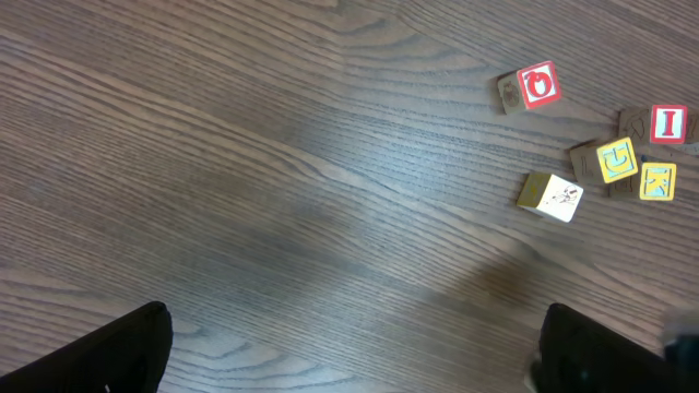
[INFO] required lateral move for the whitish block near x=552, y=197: right
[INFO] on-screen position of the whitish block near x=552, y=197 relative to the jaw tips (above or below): above
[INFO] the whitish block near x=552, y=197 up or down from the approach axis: down
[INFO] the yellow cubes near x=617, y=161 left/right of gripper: right
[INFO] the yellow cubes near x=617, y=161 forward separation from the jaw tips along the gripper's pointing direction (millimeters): 190
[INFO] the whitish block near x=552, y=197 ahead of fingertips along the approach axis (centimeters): 17.4
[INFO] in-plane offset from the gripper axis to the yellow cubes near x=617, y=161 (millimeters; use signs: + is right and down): 210, 23
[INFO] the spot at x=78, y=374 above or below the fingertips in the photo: below
